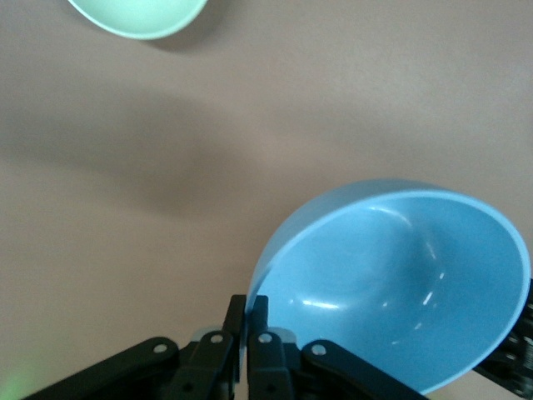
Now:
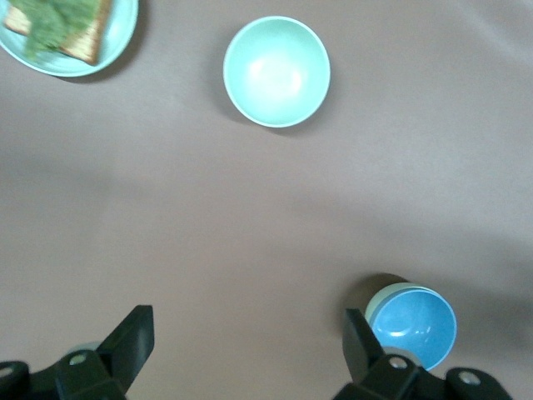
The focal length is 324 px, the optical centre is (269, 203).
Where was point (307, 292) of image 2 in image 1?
[228, 256]
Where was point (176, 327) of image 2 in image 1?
[71, 304]
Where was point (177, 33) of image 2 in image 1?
out of view
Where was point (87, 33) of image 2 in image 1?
out of view
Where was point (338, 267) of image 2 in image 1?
[263, 226]
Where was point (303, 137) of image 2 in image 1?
[200, 54]
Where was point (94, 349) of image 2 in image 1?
on the gripper
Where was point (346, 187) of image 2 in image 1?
[267, 126]
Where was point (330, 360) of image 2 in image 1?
hidden
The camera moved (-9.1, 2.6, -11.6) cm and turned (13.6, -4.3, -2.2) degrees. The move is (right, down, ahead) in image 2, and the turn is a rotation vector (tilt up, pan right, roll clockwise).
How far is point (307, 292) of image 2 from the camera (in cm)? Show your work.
Match in image 1: (228, 256)
Lens distortion: small
Corrected for the turn = (228, 256) rotated by (-13.6, 4.3, 2.2) degrees = (247, 338)
Shift in x = 247 - 307 = -60 px
Pixels from centre = 247 - 269 = -22 px
Depth = (focal length · move right - pixels from centre · move ahead) / shift = (324 · (-9.1) - (-22) · (-11.6)) / (-60) = (-2948.4 - 255.2) / (-60) = -3203.6 / (-60) = 53.4 cm
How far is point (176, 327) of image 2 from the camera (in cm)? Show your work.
Match in image 1: (71, 304)
Lens distortion: small
Corrected for the turn = (71, 304) rotated by (-13.6, 4.3, 2.2) degrees = (79, 382)
Shift in x = 79 - 176 = -97 px
Pixels from centre = 79 - 269 = -190 px
Depth = (focal length · move right - pixels from centre · move ahead) / shift = (324 · (-9.1) - (-190) · (-11.6)) / (-97) = (-2948.4 - 2204) / (-97) = -5152.4 / (-97) = 53.1 cm
